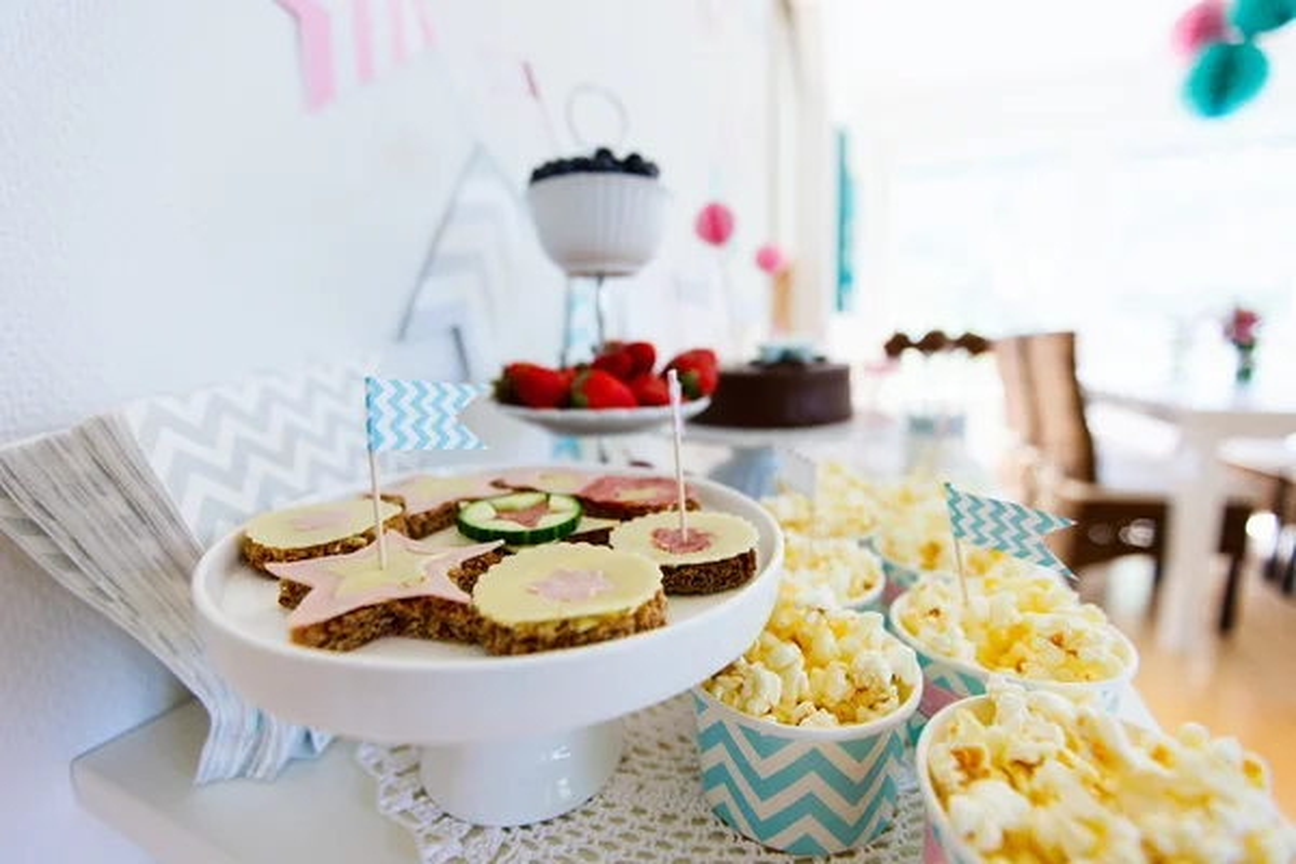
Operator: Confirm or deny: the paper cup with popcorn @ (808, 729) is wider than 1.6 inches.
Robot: Yes.
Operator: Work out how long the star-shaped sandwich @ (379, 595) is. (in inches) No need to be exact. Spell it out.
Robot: Three inches.
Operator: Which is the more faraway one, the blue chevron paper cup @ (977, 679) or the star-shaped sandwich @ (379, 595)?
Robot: The blue chevron paper cup.
